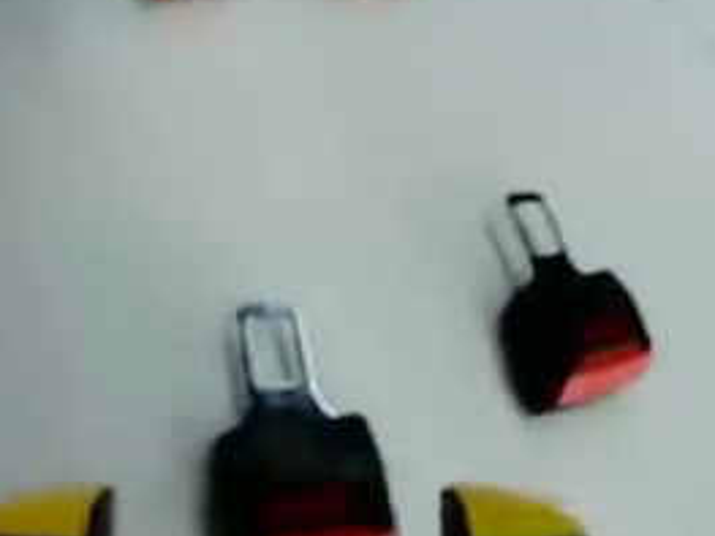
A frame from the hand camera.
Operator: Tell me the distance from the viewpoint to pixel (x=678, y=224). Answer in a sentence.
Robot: Seen from the camera, pixel (x=678, y=224) lies at a depth of 28.0 cm.
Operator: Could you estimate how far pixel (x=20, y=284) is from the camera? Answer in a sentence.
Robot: Along the camera's viewing axis, pixel (x=20, y=284) is 18.4 cm out.
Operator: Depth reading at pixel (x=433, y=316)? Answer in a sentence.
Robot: Judging by eye, pixel (x=433, y=316) is 21.9 cm from the camera.
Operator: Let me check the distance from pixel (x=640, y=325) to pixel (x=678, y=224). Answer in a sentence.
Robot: Pixel (x=640, y=325) and pixel (x=678, y=224) sit about 11.4 cm from each other.
